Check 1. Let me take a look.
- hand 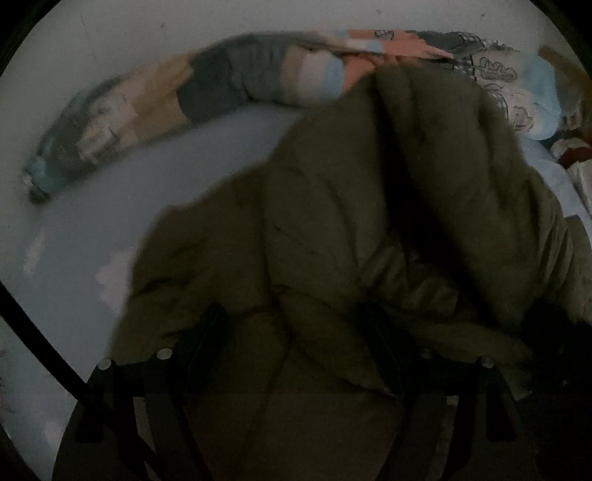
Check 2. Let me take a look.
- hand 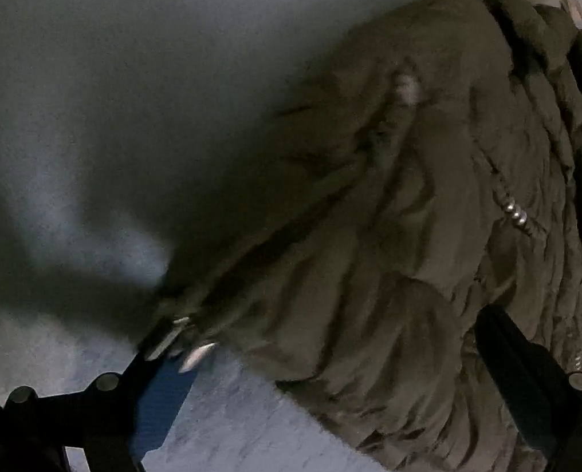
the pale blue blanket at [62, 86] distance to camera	9.0 cm
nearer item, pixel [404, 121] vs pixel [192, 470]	Pixel [192, 470]
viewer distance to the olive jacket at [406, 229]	12.6 cm
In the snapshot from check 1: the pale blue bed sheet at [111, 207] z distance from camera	26.2 cm
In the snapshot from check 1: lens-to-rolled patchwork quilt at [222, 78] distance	28.2 cm
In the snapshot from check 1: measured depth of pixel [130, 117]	28.8 cm
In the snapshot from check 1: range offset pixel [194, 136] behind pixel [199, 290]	20.3 cm
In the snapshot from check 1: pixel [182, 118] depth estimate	31.4 cm
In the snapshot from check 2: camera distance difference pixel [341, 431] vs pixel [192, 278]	3.4 cm
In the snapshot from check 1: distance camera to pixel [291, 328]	10.6 cm
